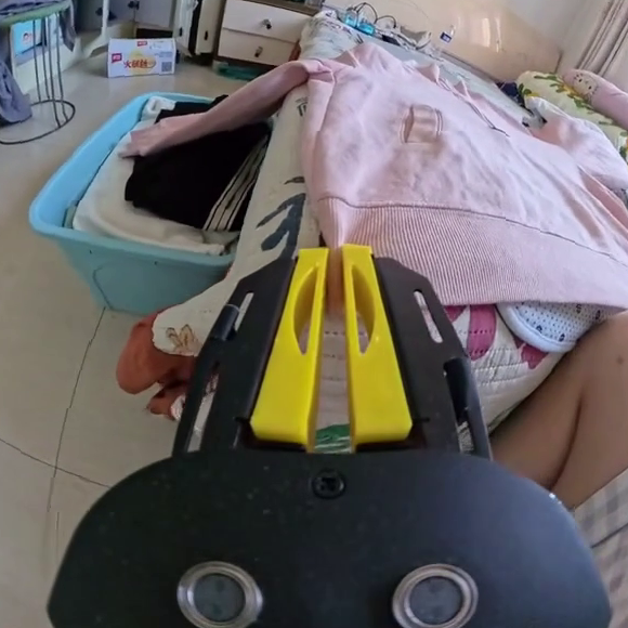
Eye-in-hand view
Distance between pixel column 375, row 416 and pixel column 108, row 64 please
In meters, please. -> 2.01
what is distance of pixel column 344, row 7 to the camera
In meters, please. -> 1.35
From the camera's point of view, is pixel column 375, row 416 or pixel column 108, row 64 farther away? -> pixel column 108, row 64
